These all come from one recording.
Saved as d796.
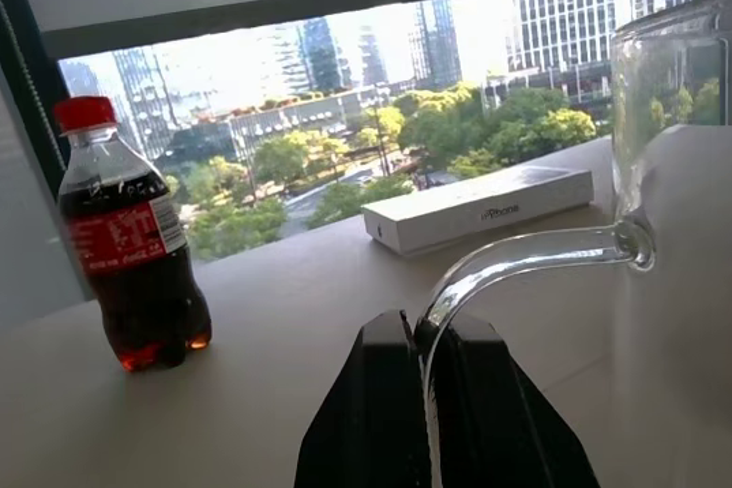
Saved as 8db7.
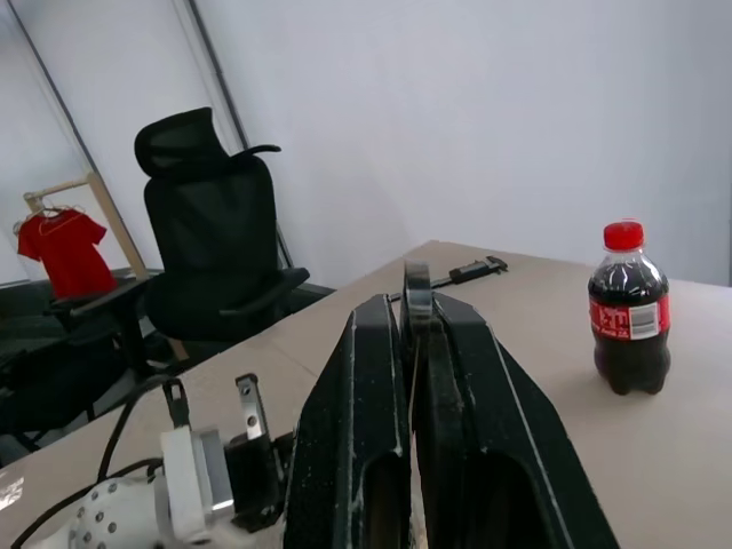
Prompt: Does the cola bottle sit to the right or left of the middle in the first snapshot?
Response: Left.

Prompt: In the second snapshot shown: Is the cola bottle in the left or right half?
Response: Right.

